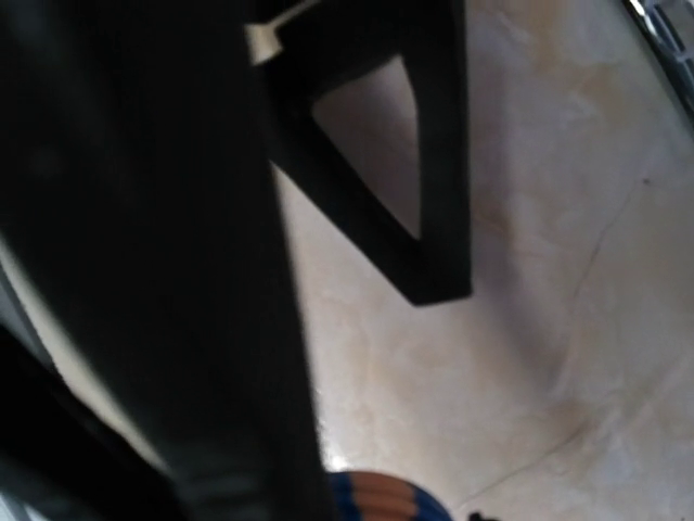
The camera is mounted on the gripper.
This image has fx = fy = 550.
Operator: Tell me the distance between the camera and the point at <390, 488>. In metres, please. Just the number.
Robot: 0.08
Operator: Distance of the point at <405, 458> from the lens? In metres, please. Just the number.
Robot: 0.17
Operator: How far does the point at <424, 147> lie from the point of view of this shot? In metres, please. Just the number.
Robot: 0.12
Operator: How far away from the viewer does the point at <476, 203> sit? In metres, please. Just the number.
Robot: 0.16
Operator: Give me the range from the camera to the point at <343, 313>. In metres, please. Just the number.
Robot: 0.17
